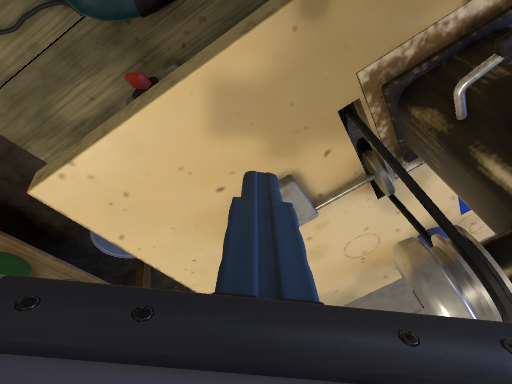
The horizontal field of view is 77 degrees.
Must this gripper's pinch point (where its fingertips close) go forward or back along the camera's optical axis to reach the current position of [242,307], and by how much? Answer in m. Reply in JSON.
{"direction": "back", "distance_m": 0.134}

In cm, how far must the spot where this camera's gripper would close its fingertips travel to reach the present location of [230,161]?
15.6

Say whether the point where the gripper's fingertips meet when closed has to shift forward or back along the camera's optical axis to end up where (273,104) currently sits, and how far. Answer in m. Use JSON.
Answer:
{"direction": "forward", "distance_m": 0.115}

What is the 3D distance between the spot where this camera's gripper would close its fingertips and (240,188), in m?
0.18

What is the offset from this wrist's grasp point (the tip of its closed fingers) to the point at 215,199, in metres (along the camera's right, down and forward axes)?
(-0.051, 0.011, 0.183)

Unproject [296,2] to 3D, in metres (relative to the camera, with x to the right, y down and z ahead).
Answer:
(0.033, -0.156, 0.266)

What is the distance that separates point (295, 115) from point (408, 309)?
5.151 ft

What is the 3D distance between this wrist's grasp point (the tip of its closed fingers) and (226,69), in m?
0.14

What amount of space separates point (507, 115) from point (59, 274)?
4.567 feet

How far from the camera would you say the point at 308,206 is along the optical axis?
16.03 inches

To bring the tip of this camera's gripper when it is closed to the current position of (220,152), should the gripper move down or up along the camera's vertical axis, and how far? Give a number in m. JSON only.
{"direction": "up", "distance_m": 0.041}

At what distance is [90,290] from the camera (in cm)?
7.4

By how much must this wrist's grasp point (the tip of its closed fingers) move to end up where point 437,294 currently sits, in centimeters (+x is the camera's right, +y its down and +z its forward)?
(11.8, 6.9, 0.4)

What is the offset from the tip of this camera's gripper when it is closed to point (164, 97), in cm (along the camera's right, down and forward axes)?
(-8.6, -8.5, 8.7)

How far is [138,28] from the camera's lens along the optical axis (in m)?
0.47

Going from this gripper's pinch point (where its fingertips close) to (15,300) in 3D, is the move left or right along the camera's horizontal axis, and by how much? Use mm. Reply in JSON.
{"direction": "left", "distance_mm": 53}

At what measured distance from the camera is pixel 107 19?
410 mm

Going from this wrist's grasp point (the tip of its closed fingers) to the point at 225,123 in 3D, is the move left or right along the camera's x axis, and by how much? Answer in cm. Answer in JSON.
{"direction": "left", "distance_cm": 3.3}

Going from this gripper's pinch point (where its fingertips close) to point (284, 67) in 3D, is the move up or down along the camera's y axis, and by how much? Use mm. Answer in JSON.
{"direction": "up", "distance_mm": 114}
